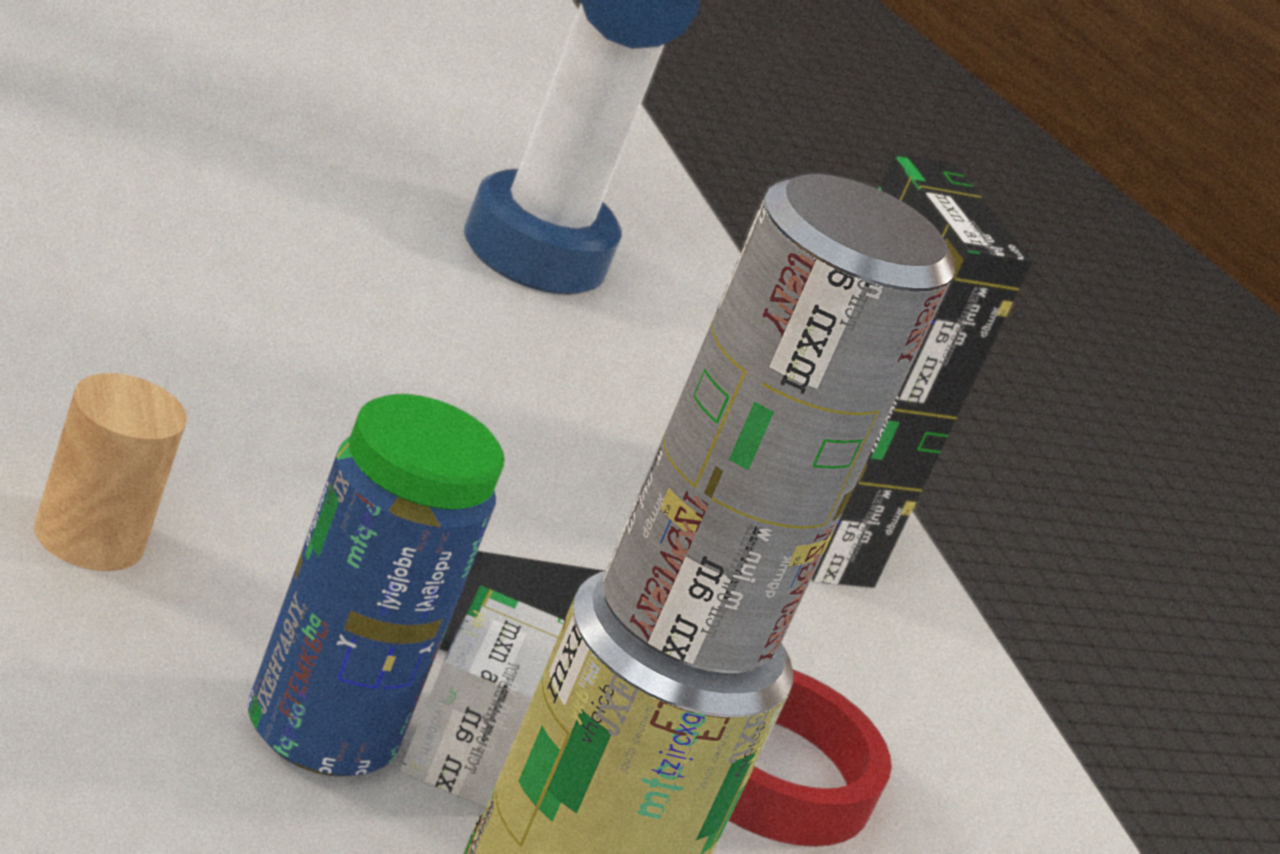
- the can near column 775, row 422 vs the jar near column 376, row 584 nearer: can
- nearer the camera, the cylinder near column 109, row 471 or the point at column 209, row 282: cylinder near column 109, row 471
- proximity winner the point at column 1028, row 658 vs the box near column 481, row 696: box near column 481, row 696
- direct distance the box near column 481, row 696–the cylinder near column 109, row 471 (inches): 7
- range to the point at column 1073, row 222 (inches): 152
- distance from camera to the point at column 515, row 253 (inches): 60
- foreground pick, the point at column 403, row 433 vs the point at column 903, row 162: point at column 403, row 433
